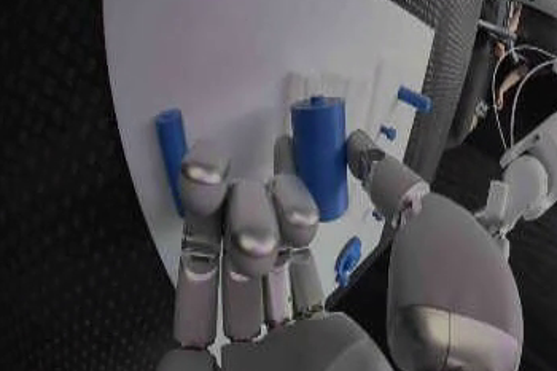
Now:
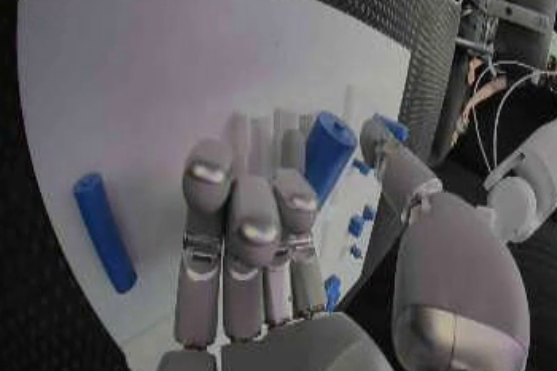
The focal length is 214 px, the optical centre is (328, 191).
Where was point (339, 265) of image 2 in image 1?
[362, 226]
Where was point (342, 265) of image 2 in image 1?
[365, 226]
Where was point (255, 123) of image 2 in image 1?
[306, 82]
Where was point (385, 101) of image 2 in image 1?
[411, 75]
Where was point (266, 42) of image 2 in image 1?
[312, 14]
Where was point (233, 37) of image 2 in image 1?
[286, 8]
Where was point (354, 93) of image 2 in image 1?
[382, 64]
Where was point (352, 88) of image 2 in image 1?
[381, 60]
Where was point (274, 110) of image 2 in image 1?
[316, 73]
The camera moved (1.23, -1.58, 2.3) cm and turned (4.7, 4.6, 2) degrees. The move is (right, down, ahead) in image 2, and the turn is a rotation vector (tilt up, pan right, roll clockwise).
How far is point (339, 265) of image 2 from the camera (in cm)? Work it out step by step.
Match in image 1: (362, 226)
Lens distortion: too large to triangulate
Depth ≈ 33.4 cm
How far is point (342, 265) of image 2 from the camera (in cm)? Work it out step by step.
Match in image 1: (365, 226)
Lens distortion: too large to triangulate
Depth ≈ 34.4 cm
